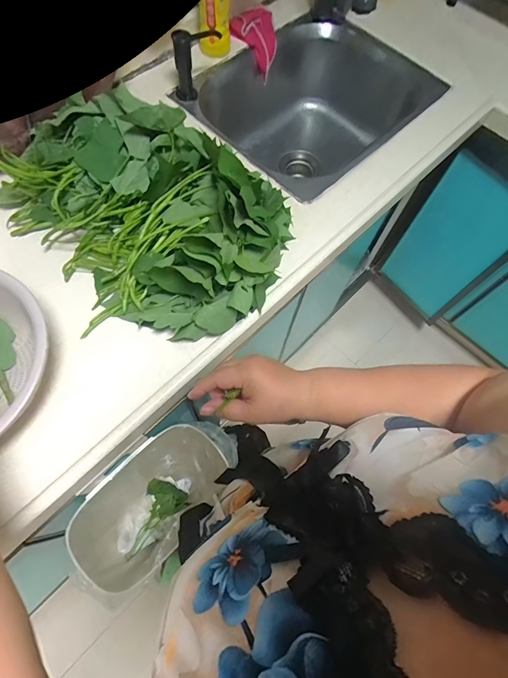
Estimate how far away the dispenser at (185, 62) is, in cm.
72.1
